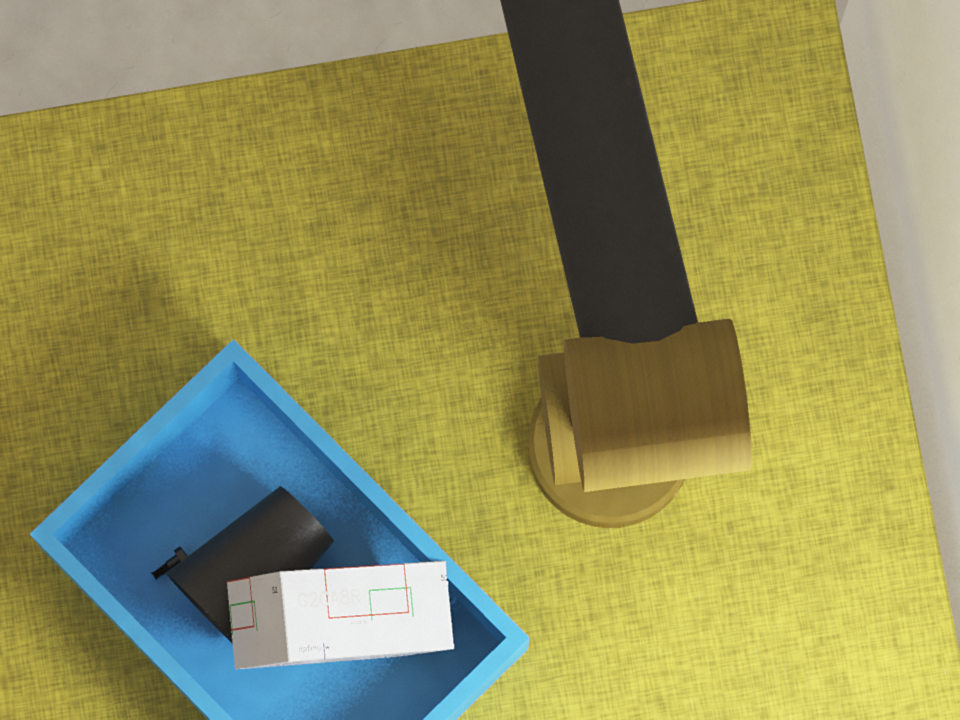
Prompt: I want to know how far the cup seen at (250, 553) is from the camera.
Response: 2.97 m

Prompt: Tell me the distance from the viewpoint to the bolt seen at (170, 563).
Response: 3.03 m

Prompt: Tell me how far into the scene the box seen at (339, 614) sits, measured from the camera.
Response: 2.91 m

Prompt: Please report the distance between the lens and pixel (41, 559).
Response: 3.04 m

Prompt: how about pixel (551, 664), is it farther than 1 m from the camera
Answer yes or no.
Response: yes

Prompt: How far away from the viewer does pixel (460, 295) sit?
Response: 3.08 m

